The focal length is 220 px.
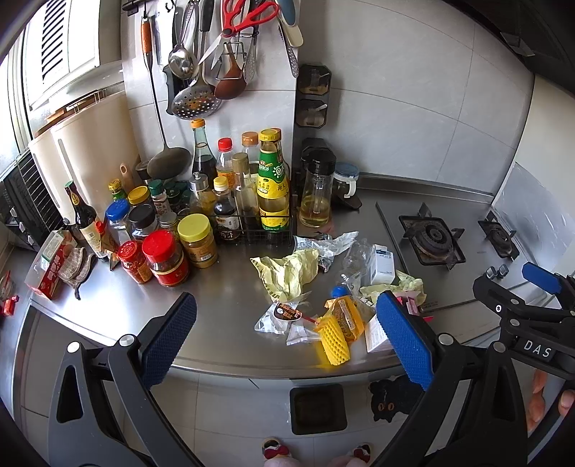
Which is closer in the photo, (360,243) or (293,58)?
(293,58)

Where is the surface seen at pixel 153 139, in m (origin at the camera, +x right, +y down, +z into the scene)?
(-0.367, -0.250, 0.485)

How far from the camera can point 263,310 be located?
41.7 cm

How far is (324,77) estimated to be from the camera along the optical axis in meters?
0.439

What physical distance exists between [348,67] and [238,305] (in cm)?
66.8

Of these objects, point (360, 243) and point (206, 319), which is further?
point (360, 243)

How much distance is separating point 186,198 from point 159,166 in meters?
0.110

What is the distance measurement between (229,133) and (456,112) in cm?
76.7

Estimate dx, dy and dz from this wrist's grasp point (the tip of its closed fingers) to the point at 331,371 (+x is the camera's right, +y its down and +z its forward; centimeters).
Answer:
(7.8, 21.5, 20.2)

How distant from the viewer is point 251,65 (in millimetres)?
371

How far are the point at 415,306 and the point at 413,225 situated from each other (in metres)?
0.347

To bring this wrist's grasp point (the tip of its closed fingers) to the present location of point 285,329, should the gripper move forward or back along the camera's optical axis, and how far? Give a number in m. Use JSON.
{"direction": "forward", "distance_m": 0.228}

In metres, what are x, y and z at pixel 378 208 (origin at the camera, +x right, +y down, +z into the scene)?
(0.290, -0.074, 0.664)

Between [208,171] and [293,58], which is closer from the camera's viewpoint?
[293,58]

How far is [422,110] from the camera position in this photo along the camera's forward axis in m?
0.548

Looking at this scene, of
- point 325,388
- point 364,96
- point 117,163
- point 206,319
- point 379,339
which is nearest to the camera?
point 379,339

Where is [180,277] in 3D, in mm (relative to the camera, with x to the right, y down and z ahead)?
(-227, 97, 422)

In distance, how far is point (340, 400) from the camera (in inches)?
24.76

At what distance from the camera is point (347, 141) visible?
2.131ft

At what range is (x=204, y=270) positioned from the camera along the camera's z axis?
47.7cm

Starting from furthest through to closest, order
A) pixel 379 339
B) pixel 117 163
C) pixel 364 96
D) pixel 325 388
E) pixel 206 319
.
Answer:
pixel 325 388, pixel 364 96, pixel 117 163, pixel 206 319, pixel 379 339

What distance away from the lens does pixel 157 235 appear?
1.289 feet

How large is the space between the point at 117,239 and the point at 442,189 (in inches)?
43.81

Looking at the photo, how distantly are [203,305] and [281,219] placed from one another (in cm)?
25.1

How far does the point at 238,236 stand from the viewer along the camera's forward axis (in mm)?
528

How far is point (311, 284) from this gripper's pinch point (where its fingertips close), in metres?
0.348

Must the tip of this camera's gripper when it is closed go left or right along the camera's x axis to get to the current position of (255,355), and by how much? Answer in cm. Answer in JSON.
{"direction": "left", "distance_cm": 5.7}
